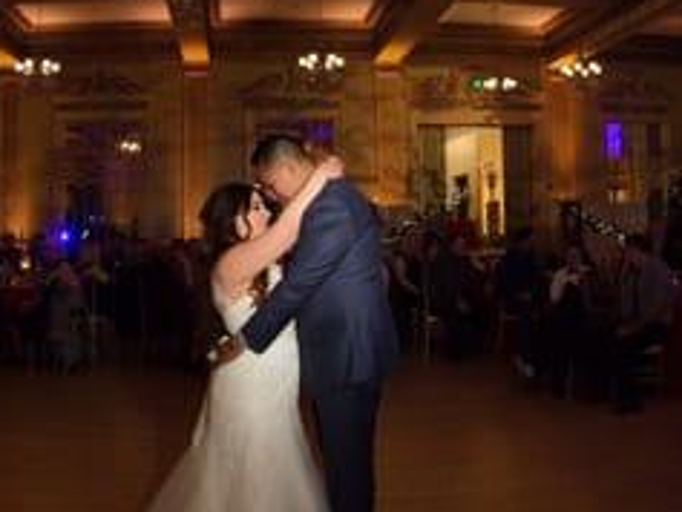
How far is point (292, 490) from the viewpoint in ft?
9.57

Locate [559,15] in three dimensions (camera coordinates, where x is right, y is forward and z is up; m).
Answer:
(3.36, 13.53, 3.77)

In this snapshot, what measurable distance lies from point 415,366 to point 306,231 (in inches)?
220

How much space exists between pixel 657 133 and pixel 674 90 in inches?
31.4

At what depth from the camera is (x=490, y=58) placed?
1446 centimetres

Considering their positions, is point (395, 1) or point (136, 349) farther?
point (395, 1)

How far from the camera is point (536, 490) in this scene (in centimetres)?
419

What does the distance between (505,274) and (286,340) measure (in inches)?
225

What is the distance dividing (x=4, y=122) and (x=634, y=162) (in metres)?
10.6

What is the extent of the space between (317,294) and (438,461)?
2.23 metres

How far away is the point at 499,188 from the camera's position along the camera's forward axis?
1515 centimetres

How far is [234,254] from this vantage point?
108 inches

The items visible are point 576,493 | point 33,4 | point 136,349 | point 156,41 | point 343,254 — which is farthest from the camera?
point 156,41

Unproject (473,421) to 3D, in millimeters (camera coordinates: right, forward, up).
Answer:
(815, 5732, -1030)

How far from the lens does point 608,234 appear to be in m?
14.1

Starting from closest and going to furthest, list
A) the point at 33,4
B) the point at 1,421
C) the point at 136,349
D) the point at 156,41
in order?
the point at 1,421, the point at 136,349, the point at 33,4, the point at 156,41

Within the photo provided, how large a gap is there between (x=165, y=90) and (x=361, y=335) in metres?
11.5

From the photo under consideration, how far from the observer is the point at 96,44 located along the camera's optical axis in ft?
43.3

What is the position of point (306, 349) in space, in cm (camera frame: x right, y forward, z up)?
(-12, 277, -29)

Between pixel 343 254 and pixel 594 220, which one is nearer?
pixel 343 254

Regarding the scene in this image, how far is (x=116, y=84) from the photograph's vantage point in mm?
13360

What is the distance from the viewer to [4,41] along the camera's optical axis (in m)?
12.0
